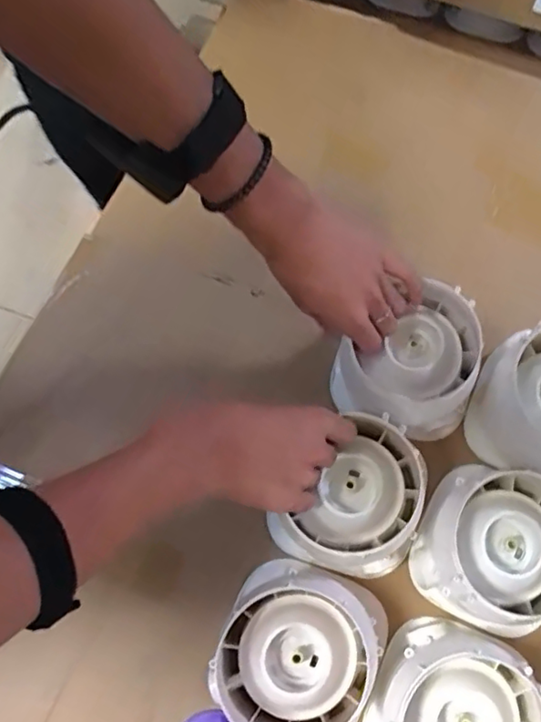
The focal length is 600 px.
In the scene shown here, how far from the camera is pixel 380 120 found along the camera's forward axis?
690 millimetres

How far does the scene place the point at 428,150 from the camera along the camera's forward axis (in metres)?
0.664

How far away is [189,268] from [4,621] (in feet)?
1.419

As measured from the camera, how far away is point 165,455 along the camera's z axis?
1.246ft

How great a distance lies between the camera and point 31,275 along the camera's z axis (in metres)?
1.215

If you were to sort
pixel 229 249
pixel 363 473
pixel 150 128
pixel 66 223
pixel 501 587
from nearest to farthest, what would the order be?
pixel 150 128, pixel 501 587, pixel 363 473, pixel 229 249, pixel 66 223

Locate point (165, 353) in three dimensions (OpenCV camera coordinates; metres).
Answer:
(-0.104, -0.005, 0.643)

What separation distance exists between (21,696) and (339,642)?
28.4 cm

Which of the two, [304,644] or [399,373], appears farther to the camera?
[399,373]

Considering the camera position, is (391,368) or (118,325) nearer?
(391,368)

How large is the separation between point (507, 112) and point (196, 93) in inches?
17.38

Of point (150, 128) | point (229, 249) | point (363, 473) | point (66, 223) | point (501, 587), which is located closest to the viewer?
point (150, 128)

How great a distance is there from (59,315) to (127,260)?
9.0 centimetres

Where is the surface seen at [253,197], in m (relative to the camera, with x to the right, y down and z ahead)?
(-0.008, -0.109, 0.422)

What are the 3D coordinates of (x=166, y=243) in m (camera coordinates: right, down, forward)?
(-0.105, -0.120, 0.667)

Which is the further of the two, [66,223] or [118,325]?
[66,223]

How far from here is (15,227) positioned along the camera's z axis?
122.7cm

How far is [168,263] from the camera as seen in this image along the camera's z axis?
2.178 feet

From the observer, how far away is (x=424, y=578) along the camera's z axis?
500mm

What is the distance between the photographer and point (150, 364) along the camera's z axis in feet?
2.100

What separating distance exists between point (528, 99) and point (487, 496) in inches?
17.94

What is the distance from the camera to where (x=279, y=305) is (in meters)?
0.634

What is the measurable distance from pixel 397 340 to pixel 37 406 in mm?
357
